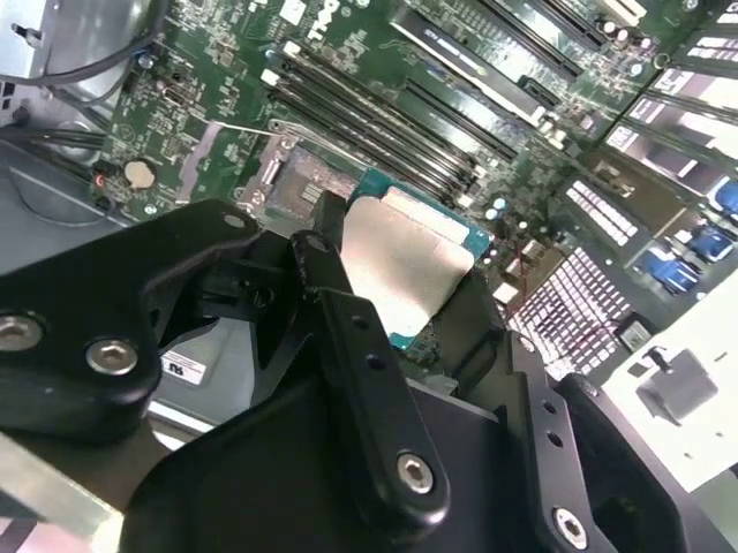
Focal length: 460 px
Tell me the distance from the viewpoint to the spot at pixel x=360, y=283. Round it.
The camera is 6 in from the spot at pixel x=360, y=283.

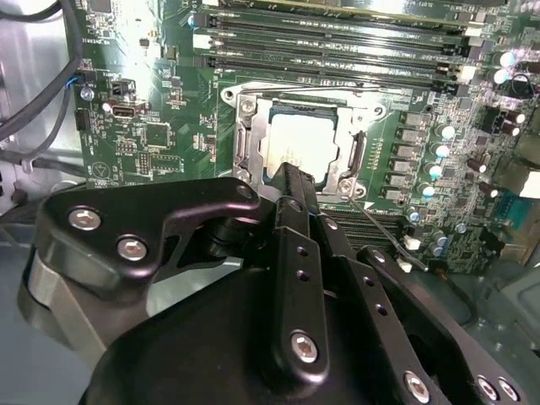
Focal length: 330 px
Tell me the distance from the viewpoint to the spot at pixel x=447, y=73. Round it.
The camera is 8 in from the spot at pixel x=447, y=73.

